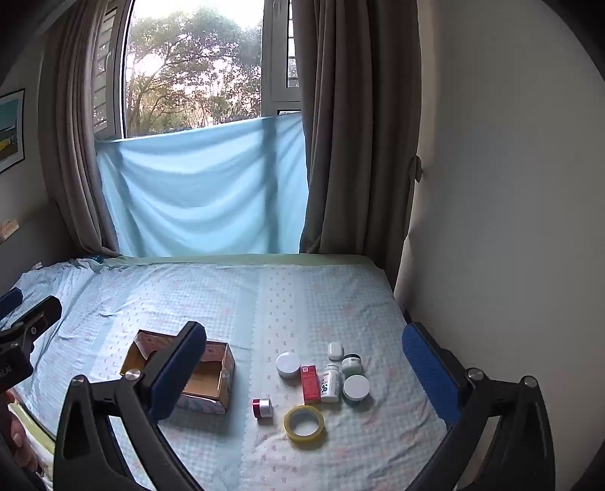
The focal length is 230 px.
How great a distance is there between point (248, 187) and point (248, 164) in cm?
11.9

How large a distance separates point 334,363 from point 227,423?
339 millimetres

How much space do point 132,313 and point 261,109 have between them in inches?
40.84

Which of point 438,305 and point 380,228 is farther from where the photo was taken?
point 380,228

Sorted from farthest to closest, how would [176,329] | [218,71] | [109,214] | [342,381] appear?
[109,214] > [218,71] > [176,329] > [342,381]

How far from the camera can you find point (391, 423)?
441 millimetres

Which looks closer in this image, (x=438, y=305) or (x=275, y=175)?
(x=438, y=305)

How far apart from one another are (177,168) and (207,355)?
92.9 cm

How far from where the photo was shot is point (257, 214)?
1.17m

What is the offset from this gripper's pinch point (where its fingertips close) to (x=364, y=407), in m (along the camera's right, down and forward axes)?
(0.156, 0.342, 0.359)

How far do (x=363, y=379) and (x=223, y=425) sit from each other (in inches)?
14.86

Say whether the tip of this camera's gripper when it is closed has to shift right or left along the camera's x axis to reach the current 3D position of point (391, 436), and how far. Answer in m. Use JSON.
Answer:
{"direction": "right", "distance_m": 0.215}

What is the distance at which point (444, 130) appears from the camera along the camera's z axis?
2.013 ft

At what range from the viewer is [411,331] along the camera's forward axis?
109mm

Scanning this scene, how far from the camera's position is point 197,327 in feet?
0.34

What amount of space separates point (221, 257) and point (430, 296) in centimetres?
91.6

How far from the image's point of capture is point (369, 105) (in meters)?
0.70

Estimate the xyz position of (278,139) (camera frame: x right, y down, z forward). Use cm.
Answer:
(-11.2, -55.1, 97.0)

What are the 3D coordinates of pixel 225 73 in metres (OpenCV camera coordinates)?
(-0.372, -0.888, 0.800)

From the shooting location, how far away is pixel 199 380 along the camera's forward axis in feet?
1.79

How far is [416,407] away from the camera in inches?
18.43

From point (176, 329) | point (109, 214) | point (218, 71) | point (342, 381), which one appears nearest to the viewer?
point (342, 381)

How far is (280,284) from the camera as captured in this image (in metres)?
0.88

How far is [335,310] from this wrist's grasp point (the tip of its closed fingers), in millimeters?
673

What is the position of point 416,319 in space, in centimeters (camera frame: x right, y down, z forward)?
(48.9, 26.1, 88.8)

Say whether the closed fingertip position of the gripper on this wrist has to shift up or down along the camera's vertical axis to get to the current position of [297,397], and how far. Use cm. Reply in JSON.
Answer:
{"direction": "down", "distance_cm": 32.5}

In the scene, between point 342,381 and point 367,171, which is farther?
point 367,171
